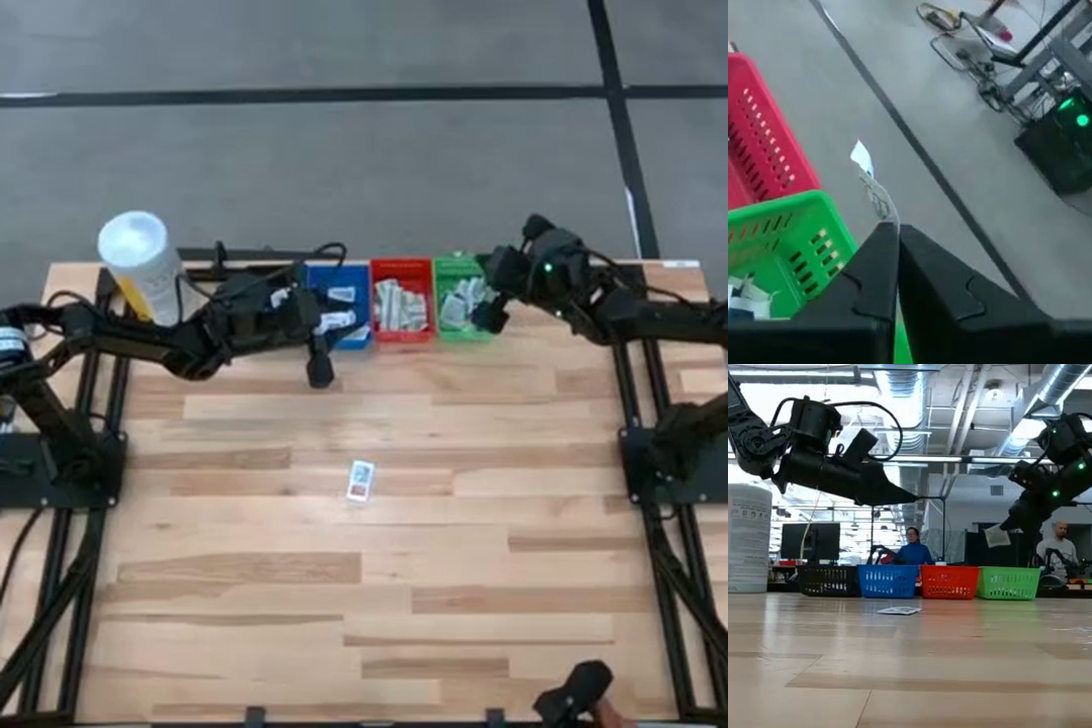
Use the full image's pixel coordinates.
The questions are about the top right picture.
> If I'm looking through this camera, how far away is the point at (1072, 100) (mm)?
It's 2404 millimetres away.
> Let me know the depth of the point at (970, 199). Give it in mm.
About 1927 millimetres from the camera.
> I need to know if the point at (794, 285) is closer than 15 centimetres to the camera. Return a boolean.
False
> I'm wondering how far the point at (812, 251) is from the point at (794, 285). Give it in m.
About 0.027 metres, straight-line.
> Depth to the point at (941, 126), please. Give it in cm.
It's 219.0 centimetres away.
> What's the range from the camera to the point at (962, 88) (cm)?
262.9 centimetres from the camera.
